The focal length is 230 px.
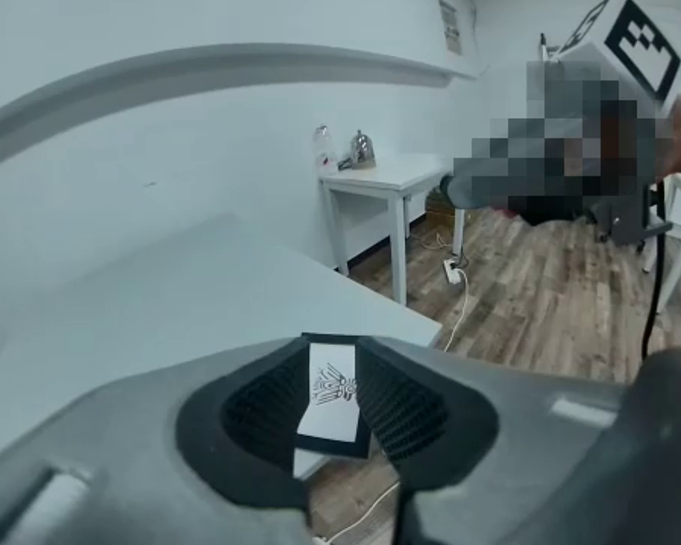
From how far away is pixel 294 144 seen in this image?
1032 mm

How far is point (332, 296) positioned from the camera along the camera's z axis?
1.322ft

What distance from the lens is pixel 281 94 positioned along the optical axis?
2.855 ft

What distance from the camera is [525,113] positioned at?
1775 millimetres

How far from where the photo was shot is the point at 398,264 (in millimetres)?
1103

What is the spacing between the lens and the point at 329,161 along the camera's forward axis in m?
1.15

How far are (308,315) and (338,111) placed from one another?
1.23 m

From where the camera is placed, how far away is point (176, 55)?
0.49 meters

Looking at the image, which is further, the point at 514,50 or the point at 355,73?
the point at 514,50

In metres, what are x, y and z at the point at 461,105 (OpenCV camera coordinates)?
(1.383, -1.802, 1.946)

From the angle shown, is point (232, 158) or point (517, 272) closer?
point (232, 158)

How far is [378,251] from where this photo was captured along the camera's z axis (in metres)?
1.80

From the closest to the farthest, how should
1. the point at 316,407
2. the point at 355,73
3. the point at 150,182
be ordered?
the point at 316,407, the point at 150,182, the point at 355,73

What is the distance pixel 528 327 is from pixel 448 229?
1152 millimetres

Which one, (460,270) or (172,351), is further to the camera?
(460,270)

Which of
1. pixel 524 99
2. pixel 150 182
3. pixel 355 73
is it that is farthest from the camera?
pixel 524 99

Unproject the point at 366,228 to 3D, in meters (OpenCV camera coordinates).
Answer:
(0.186, -0.313, 1.612)

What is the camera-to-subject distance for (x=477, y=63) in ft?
5.71

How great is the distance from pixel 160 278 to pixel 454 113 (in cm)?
274.5

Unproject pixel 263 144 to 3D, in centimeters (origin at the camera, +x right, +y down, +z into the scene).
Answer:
(-36.7, -58.8, 92.9)

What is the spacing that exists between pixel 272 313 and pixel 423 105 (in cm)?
205.7

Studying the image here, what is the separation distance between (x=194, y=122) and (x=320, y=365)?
1003 millimetres

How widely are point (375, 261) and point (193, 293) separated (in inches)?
54.39
